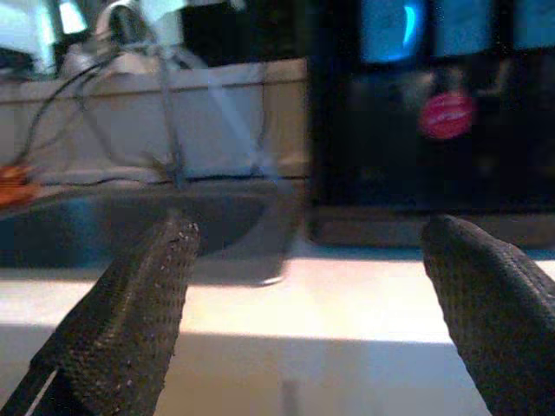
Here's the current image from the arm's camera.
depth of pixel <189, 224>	97 millimeters.
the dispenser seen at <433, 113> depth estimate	348 millimeters.
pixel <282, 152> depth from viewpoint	684 millimeters.
